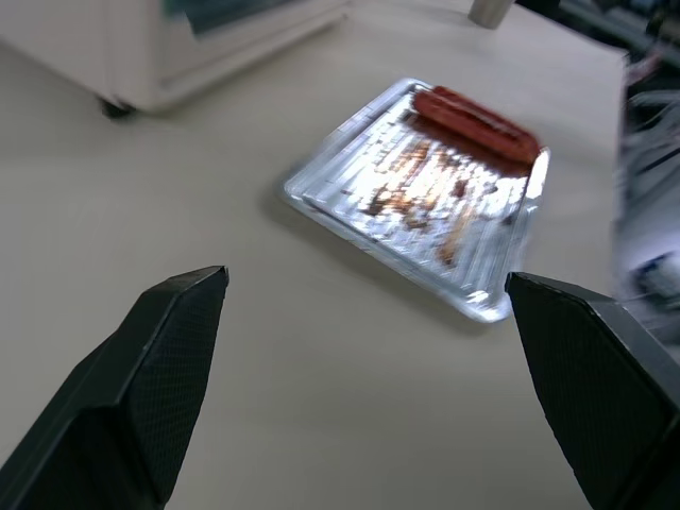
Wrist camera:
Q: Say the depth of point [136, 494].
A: 63 mm
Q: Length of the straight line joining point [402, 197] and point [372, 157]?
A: 41 mm
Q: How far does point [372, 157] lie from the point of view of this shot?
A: 295 mm
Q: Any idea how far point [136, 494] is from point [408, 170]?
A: 264 mm
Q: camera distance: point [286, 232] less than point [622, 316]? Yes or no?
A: No
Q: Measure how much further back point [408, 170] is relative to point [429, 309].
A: 83 mm
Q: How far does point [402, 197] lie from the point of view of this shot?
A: 274 mm
